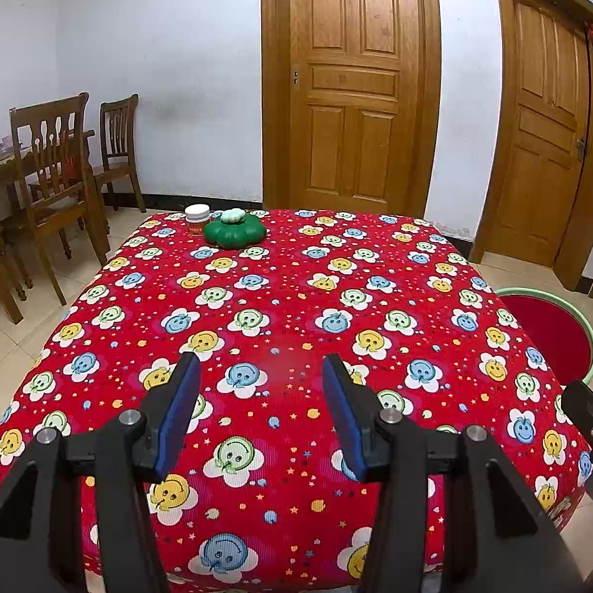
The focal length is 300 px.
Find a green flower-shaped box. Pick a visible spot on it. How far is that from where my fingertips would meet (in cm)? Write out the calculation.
Where the fingertips would meet: at (264, 360), depth ≈ 13.1 cm
Green flower-shaped box: at (237, 229), depth ≈ 44.0 cm
Ahead = object depth - fingertip depth = 44.0 - 13.1 = 30.9 cm
Right of the fingertips ≈ -4.1 cm
Down from the fingertips ≈ -11.4 cm
Straight-line distance = sqrt(ahead^2 + right^2 + down^2) = sqrt(30.9^2 + (-4.1)^2 + (-11.4)^2) = 33.2 cm
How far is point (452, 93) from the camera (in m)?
1.077
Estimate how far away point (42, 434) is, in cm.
5.9
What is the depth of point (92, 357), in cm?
25.5
